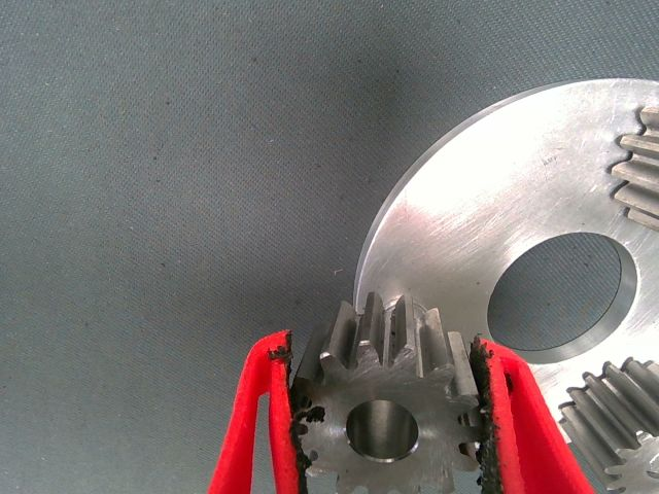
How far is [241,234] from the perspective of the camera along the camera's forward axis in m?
0.128

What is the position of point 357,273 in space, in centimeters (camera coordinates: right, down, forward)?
(0.7, 0.7, 13.3)

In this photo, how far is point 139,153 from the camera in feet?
0.381

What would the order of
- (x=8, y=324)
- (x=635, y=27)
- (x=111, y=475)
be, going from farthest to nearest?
(x=111, y=475) → (x=8, y=324) → (x=635, y=27)

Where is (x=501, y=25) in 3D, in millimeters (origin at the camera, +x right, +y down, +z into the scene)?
(45, -61, 107)

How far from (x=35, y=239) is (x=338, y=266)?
96 mm

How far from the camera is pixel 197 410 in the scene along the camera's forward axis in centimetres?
15.6

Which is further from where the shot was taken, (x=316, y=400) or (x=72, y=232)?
(x=72, y=232)

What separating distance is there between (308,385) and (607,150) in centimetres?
10.6

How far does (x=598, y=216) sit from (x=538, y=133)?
34 millimetres

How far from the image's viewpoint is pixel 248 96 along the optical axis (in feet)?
0.365

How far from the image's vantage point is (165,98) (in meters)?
0.110

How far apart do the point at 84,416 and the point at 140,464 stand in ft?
0.105

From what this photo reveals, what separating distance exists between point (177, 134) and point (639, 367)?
17.3cm

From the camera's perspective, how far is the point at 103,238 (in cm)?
12.6

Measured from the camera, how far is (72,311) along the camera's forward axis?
0.135 metres

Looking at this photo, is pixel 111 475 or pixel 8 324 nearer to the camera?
pixel 8 324

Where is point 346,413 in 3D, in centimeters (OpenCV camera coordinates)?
(0.2, 3.3, 8.3)

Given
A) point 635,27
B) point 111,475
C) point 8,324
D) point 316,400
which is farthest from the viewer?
point 111,475

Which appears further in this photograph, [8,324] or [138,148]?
[8,324]

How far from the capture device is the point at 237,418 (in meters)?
0.072

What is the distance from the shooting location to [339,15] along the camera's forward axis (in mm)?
105

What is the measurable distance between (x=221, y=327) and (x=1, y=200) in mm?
77
